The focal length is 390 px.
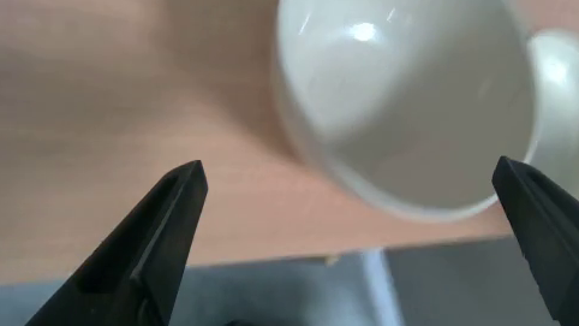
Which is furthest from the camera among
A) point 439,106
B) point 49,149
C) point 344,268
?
point 344,268

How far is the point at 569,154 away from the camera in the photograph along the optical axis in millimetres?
280

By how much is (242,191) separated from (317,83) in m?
0.069

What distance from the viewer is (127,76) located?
0.612 ft

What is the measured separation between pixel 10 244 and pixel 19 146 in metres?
0.039

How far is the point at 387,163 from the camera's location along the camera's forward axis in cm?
20.6

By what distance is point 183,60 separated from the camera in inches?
7.70

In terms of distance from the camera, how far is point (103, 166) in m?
0.174

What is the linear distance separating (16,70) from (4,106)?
0.053 ft

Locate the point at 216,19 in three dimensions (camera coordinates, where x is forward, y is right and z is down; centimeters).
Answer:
(20.3, -3.5, -7.1)

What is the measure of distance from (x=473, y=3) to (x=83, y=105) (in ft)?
0.614

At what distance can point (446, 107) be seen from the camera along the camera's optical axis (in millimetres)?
206

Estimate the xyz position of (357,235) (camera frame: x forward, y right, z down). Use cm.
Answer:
(21.2, 3.8, 4.0)

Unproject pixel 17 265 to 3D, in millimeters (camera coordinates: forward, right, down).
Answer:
(158, -105, 40)

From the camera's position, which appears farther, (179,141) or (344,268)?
(344,268)

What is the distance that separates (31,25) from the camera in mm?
178

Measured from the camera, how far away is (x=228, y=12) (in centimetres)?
20.5

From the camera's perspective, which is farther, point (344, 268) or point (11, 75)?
point (344, 268)

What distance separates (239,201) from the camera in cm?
19.2

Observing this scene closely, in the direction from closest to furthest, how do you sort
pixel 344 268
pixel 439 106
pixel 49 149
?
pixel 49 149, pixel 439 106, pixel 344 268

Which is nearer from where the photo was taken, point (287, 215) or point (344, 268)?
point (287, 215)

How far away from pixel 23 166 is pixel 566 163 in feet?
1.092
